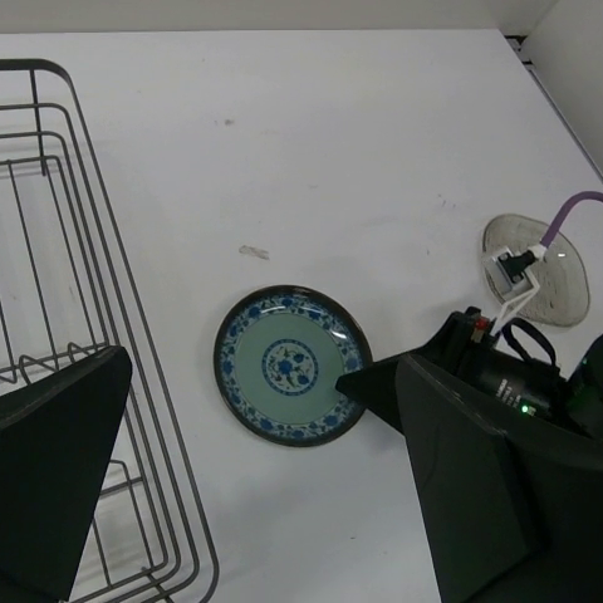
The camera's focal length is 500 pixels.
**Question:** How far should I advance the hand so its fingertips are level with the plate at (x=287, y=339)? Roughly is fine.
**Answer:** Approx. 19cm.

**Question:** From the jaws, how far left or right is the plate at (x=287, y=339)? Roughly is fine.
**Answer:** Right by 1cm.

